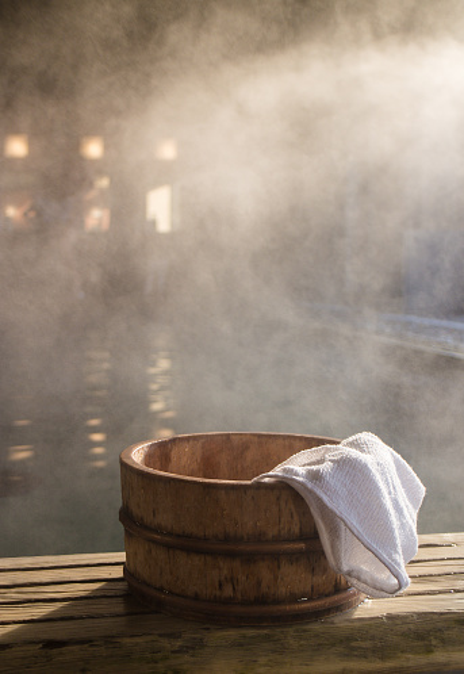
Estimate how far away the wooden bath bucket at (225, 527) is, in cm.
74.1
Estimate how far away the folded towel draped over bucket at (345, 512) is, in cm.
72.9
